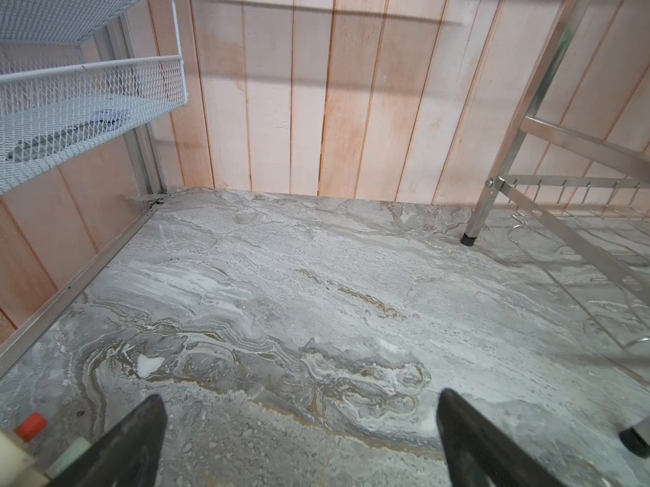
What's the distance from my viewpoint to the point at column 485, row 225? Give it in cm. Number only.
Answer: 43.5
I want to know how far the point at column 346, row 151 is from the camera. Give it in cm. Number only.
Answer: 45.5
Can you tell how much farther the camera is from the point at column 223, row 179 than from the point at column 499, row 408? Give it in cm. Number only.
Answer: 25.5
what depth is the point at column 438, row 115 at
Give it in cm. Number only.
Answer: 43.5
